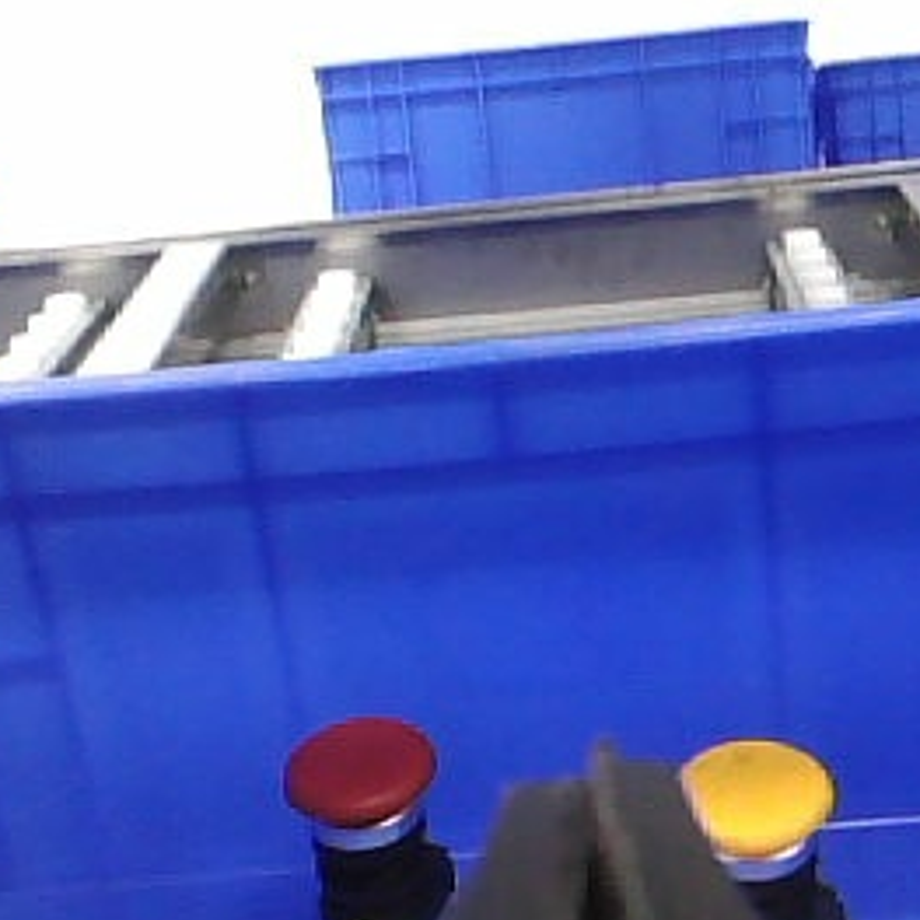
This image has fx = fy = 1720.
1. Nudge the dark red button @ (365,774) a little rightward in the picture: are the yellow-orange button @ (753,799) and the dark red button @ (365,774) then closer together or further apart?
closer together
2. If a visual-servo error is the dark red button @ (365,774)'s pixel position minus the yellow-orange button @ (753,799)'s, does the x part of that error point left or right?
left
